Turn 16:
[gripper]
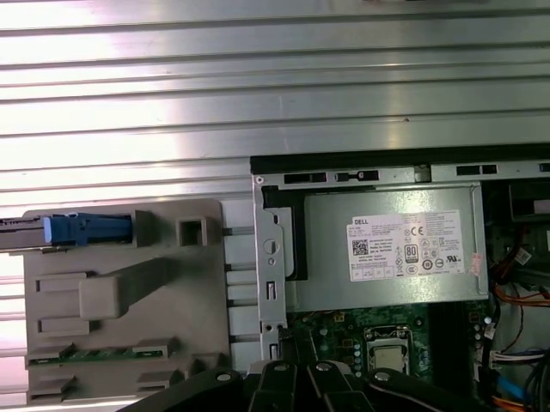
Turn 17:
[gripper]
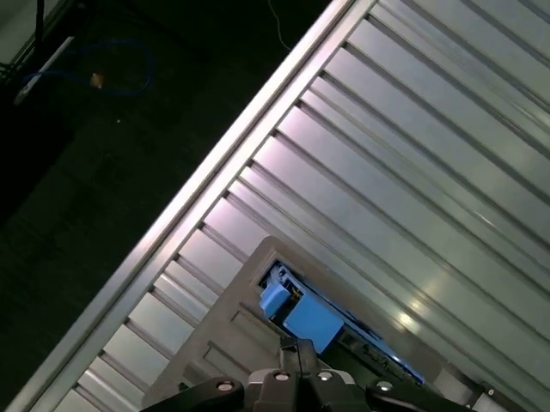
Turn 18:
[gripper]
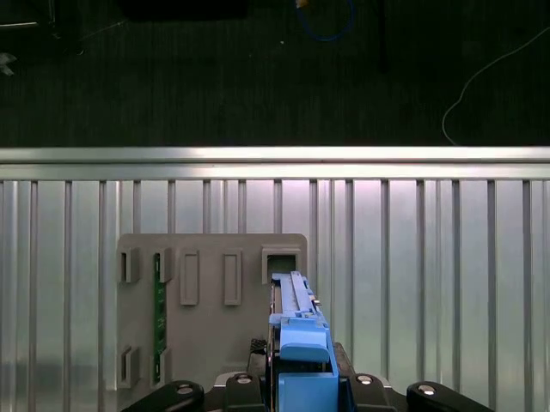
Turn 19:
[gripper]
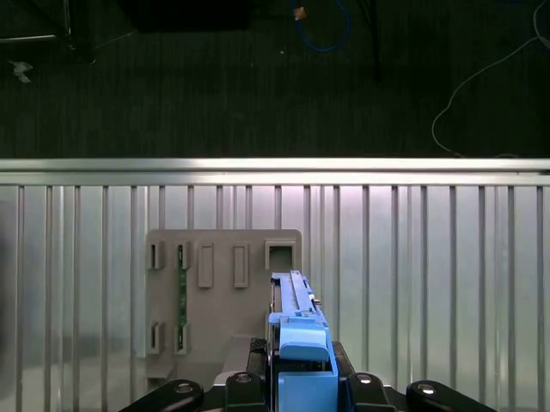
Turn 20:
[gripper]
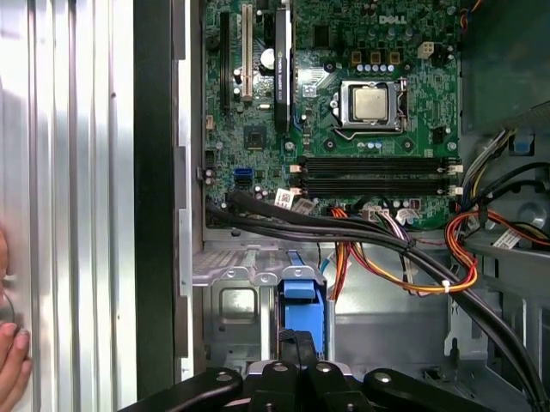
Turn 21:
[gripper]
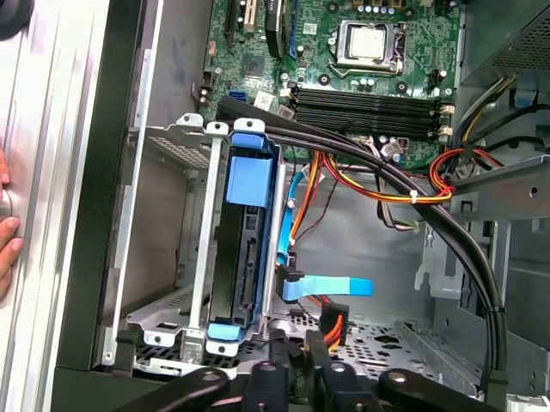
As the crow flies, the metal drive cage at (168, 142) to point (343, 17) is 22.8 centimeters.
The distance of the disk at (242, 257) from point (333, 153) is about 12.1 centimeters.
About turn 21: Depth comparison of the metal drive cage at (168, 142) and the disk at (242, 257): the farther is the metal drive cage.
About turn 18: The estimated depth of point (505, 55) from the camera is 120.3 centimeters.
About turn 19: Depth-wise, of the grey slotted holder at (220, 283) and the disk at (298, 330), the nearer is the disk.
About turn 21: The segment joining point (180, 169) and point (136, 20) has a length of 15.4 centimeters.
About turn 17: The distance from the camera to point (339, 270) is 34.1 centimeters.
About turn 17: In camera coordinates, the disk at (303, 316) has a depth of 18.1 centimeters.
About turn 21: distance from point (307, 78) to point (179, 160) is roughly 14.9 centimeters
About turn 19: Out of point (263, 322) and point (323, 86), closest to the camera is point (263, 322).
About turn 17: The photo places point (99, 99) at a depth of 114.9 centimeters.
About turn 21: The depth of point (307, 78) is 33.4 centimeters.
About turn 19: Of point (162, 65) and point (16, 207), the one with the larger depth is point (162, 65).
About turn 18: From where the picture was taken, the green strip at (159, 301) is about 35.4 centimeters away.
